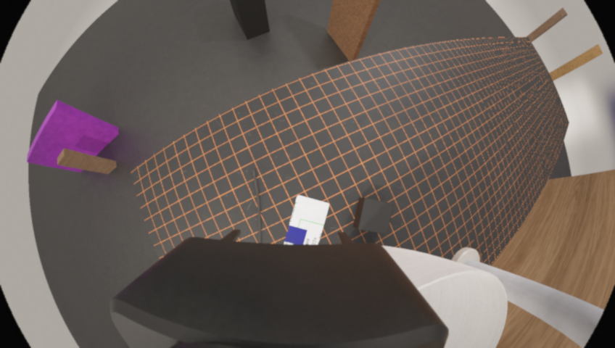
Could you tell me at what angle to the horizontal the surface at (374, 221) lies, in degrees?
0

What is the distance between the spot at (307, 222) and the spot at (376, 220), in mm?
110

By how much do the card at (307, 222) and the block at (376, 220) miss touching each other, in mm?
47

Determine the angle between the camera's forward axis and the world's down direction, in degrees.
7

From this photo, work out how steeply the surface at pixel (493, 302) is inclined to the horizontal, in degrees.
89

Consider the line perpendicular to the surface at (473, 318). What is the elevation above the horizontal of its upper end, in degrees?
3

